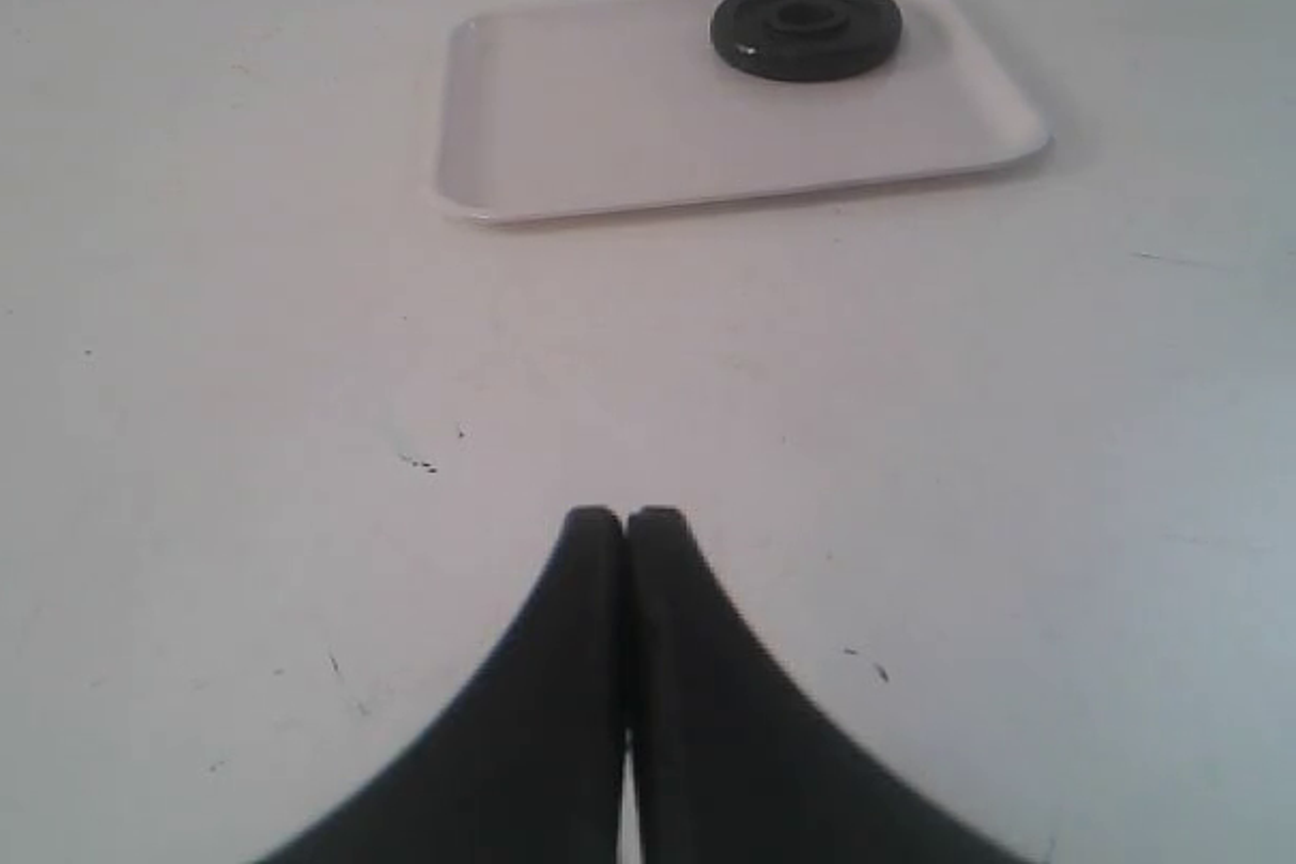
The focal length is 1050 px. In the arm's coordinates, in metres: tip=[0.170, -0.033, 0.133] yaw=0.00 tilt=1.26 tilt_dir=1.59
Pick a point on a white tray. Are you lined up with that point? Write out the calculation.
White tray: at (599, 105)
Going straight down, the gripper lands: below the picture
Error right in the picture: about -0.013 m
Error up in the picture: about 0.369 m
Picture right, in the arm's axes = (cos(yaw), sin(yaw)) = (cos(0.00), sin(0.00)) = (1.000, 0.000)
Picture up, in the arm's axes = (-sin(yaw), cos(yaw)) = (0.000, 1.000)
Move = error right * picture right + error up * picture up = -0.013 * (1.000, 0.000) + 0.369 * (0.000, 1.000) = (-0.013, 0.369) m
Goal = tip + move = (0.170, -0.033) + (-0.013, 0.369) = (0.157, 0.336) m
Length of the move = sqrt((-0.013)^2 + 0.369^2) = 0.369 m
Lined up (within 0.02 m)? 0.369 >= 0.02, so no
